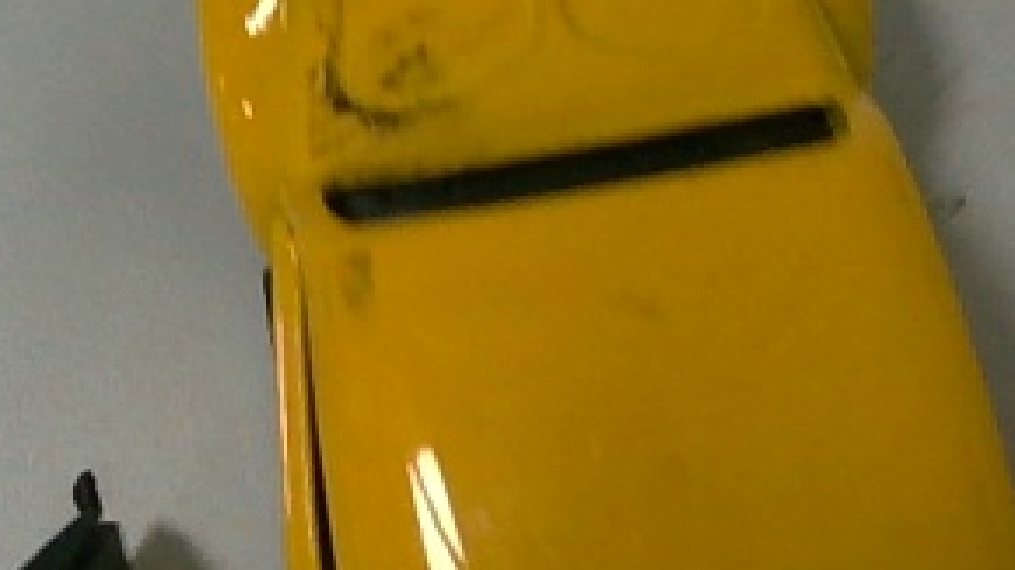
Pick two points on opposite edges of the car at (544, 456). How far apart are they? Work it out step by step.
Physical span ~ 4.3 cm
Edges: (284, 494), (987, 394)
Apparent span = sqrt((987 - 284)**2 + (494 - 394)**2) = 710 px
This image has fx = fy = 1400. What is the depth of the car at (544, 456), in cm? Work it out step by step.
Distance = focal length * physical span / apparent span = 1400 * 4.3 / 710 = 8.5 cm
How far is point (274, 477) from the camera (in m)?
0.106
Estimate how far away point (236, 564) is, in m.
0.105
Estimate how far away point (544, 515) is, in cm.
7.9
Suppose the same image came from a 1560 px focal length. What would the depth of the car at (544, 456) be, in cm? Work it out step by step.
Distance = focal length * physical span / apparent span = 1560 * 4.3 / 710 = 9.4 cm
